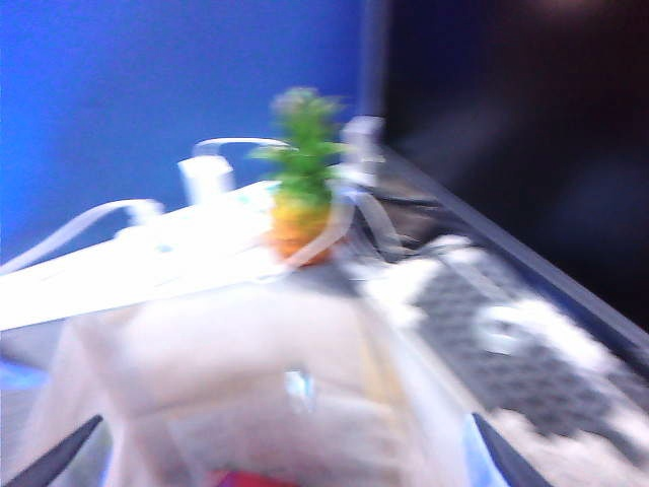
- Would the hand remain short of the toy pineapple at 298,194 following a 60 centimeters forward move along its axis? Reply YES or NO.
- NO
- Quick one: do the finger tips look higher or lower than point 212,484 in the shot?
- higher
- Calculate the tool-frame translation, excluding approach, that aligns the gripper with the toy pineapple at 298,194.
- 3.5 centimeters to the left / 14.0 centimeters down
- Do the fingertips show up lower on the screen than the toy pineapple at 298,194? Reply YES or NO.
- YES
